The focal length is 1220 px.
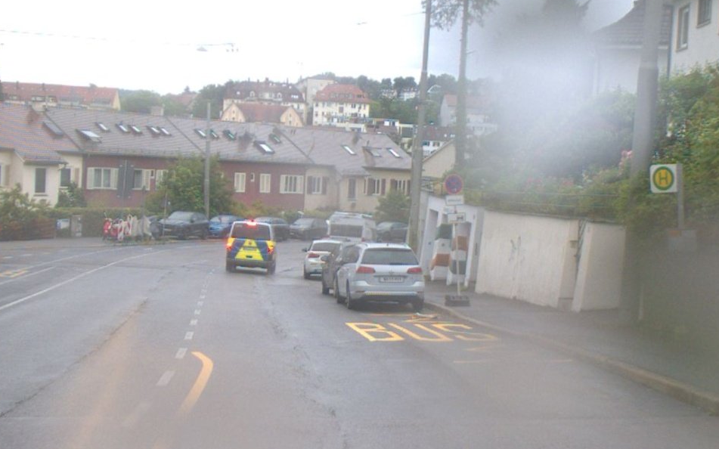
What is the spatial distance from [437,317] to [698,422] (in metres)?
14.0

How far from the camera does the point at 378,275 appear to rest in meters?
27.0

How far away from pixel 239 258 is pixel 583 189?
2152 cm

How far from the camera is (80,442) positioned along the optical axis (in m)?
9.75

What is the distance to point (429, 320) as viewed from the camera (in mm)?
24047

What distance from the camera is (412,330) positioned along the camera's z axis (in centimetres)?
2143

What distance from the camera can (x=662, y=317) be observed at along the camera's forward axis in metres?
20.3

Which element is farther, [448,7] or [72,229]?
[72,229]

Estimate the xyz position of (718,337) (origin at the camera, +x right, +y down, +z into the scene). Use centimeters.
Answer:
(534, 160, 1787)

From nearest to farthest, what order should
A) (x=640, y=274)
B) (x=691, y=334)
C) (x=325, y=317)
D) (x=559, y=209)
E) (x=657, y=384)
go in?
(x=657, y=384), (x=691, y=334), (x=640, y=274), (x=325, y=317), (x=559, y=209)

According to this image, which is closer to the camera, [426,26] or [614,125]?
[614,125]

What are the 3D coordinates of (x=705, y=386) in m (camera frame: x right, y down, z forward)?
(3.53, 1.58, 12.27)

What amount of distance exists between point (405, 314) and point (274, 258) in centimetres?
2151

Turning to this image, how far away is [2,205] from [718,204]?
6054 centimetres

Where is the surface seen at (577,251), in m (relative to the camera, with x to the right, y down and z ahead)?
(4.77, 0.56, 26.49)

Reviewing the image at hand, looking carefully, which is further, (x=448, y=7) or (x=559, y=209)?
(x=448, y=7)

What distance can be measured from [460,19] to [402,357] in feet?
99.6

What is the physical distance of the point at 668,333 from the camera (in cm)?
1825

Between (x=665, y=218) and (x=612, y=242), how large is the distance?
5.11m

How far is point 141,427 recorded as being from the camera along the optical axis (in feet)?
34.5

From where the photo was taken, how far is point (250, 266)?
47128 millimetres

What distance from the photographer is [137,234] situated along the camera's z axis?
67.9 m

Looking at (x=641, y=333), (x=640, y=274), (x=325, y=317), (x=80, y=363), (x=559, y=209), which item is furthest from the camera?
(x=559, y=209)
